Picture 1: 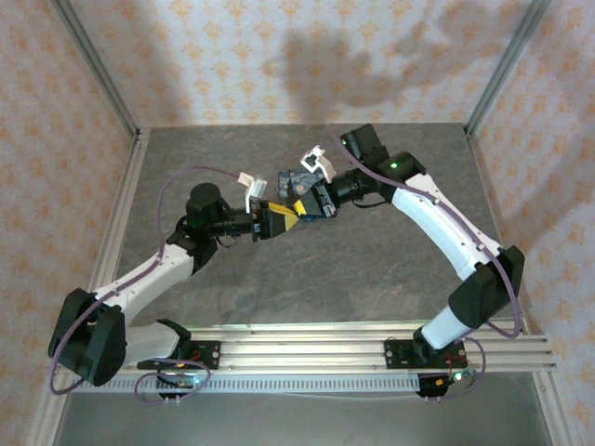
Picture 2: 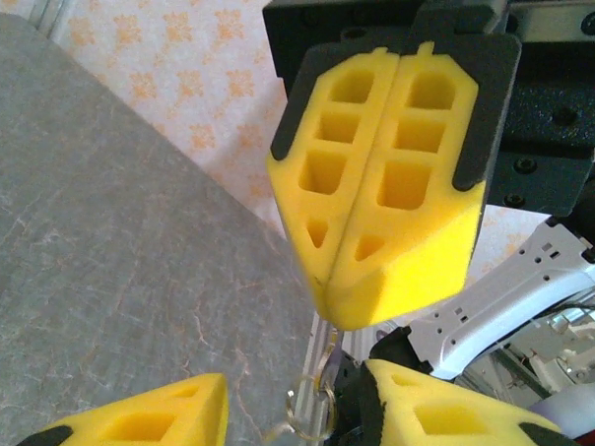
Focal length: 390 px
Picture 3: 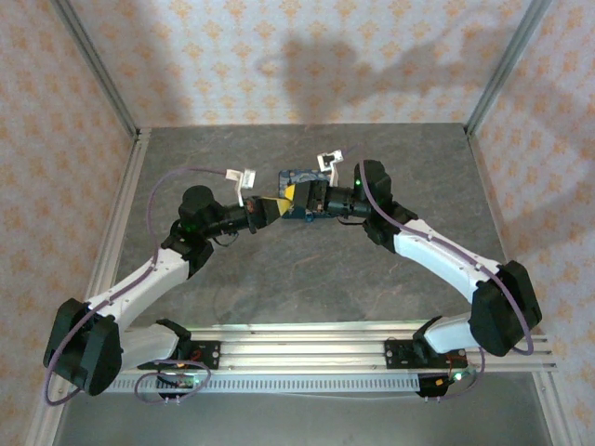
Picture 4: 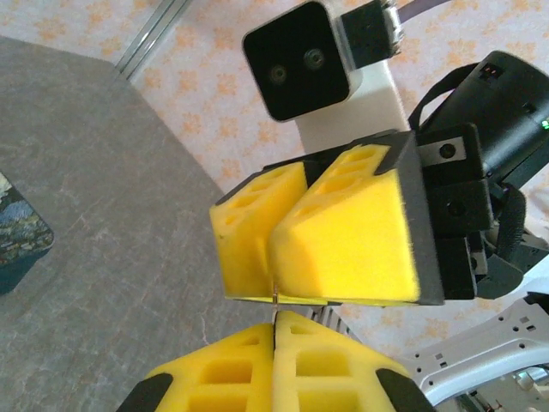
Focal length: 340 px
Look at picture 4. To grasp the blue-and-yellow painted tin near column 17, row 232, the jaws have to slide left.
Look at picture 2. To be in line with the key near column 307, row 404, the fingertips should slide 2 centimetres to the right.
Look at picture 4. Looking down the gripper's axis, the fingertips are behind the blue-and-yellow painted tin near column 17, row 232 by 16 centimetres.
